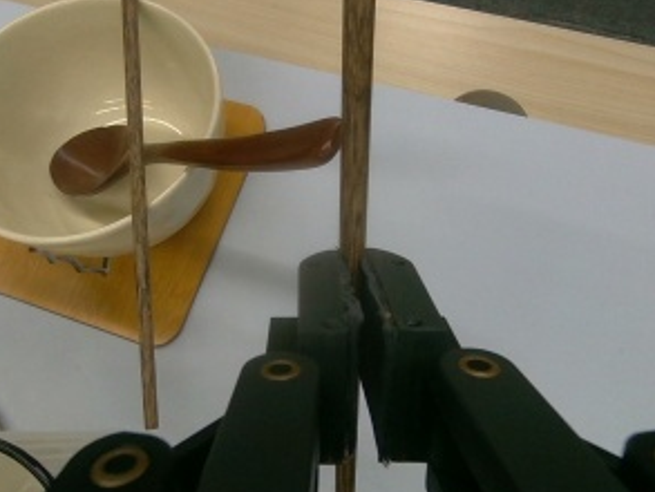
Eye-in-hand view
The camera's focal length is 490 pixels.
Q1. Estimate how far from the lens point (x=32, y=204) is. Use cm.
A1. 22.5

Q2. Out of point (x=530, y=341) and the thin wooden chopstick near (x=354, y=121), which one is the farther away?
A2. point (x=530, y=341)

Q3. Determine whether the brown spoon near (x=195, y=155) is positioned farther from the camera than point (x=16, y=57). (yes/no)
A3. No

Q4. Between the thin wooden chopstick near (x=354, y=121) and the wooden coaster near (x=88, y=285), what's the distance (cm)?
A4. 19.6

